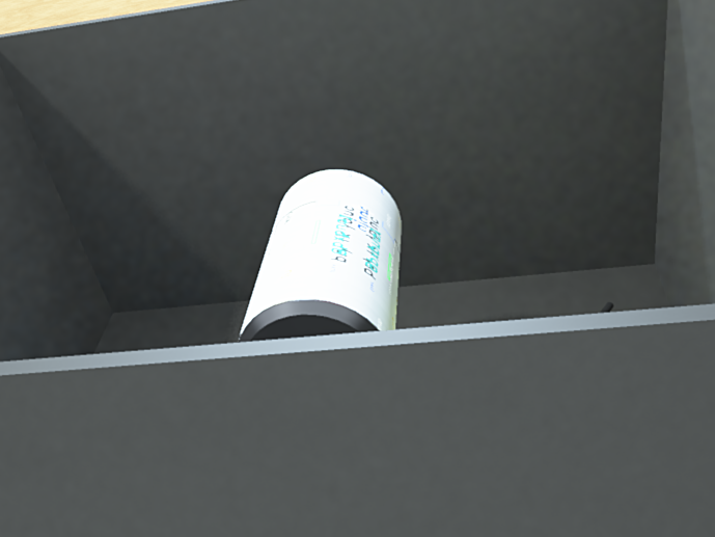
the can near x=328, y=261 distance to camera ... 34.5 cm.
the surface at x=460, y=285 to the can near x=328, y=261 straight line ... 23.3 cm.
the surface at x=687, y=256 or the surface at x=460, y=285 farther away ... The surface at x=460, y=285.
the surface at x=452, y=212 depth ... 53.1 cm.
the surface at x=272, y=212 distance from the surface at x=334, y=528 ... 31.4 cm.
